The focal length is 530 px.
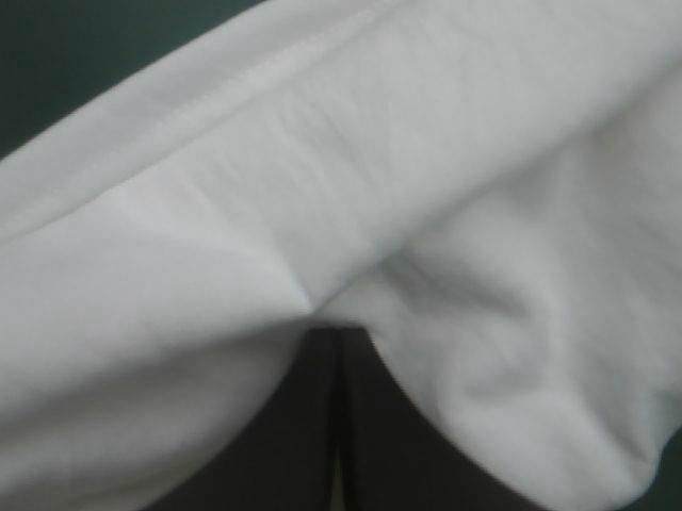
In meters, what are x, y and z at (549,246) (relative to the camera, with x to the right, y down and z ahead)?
(0.045, 0.004, 0.113)

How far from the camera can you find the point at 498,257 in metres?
0.110

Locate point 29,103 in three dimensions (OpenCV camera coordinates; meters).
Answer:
(-0.062, -0.026, 0.108)

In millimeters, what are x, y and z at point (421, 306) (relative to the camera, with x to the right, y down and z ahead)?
(18, 17, 114)

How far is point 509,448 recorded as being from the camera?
114mm

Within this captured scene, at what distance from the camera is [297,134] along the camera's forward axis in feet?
0.339

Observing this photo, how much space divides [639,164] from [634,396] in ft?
0.168

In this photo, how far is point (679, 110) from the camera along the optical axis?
10.7 centimetres

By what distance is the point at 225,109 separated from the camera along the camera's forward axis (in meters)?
0.106

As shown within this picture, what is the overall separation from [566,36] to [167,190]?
0.083m

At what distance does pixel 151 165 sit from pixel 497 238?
0.072 metres

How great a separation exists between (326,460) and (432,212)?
51mm

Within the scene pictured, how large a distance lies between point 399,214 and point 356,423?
40 mm

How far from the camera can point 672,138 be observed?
0.108 m

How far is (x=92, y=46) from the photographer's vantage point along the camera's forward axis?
4.32 inches

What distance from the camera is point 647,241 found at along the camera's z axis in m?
0.112

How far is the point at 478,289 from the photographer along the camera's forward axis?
11.1 cm

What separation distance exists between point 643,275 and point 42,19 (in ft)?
0.447
